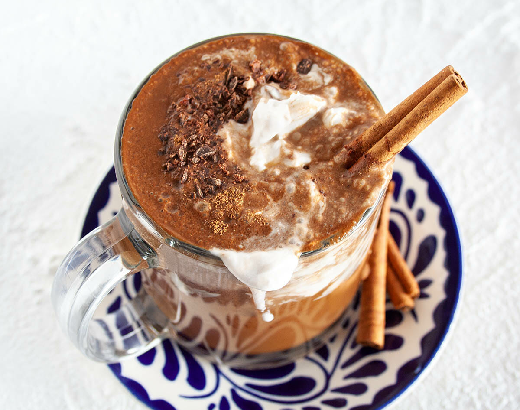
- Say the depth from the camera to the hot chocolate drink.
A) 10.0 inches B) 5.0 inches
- A
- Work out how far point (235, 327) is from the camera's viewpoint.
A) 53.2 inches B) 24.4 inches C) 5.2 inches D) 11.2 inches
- D
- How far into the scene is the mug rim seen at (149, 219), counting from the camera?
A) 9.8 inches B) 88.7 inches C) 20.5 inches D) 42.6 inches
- A
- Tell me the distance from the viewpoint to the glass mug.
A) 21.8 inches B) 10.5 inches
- B
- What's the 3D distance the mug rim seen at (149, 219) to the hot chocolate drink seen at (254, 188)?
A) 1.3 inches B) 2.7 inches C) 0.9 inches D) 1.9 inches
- A
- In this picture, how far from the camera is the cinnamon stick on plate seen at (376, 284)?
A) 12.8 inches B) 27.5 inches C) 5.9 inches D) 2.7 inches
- A
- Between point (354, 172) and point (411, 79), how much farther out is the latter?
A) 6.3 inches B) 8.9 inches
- A
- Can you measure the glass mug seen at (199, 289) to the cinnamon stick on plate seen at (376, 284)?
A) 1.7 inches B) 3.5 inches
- B
